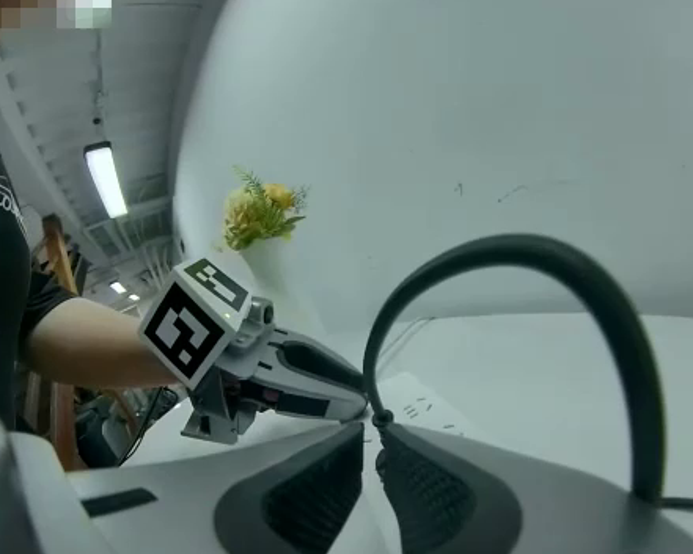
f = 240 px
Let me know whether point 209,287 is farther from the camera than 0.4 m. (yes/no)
no

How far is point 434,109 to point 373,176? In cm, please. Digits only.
17.1

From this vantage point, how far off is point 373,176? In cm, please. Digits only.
46.5

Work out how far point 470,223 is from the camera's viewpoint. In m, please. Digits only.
0.354

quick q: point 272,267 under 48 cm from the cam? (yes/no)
yes

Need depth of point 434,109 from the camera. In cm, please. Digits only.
33.8

